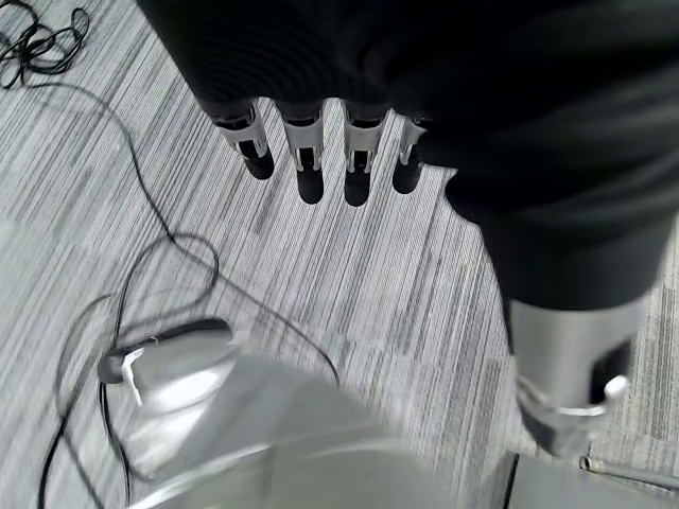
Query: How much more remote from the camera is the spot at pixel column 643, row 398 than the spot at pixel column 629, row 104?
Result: 0.595 metres, approximately.
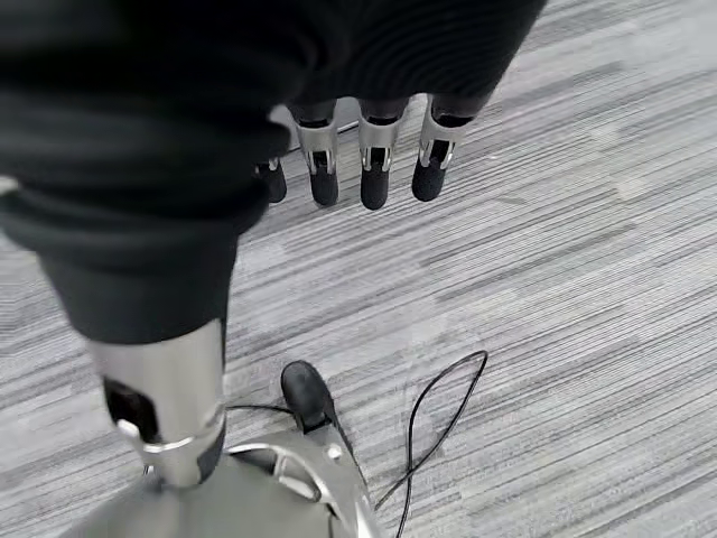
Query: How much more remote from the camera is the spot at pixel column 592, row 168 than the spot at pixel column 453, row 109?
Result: 0.528 metres, approximately.
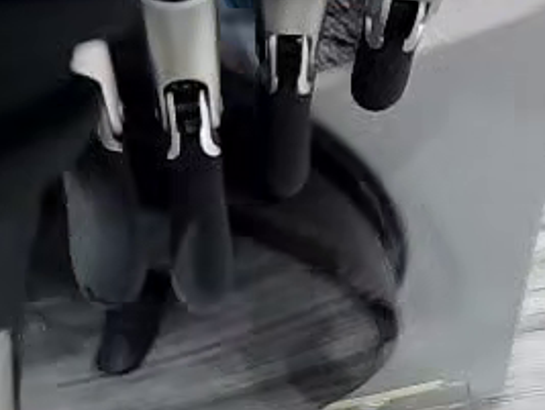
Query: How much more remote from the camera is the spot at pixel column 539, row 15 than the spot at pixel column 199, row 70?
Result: 0.072 metres, approximately.
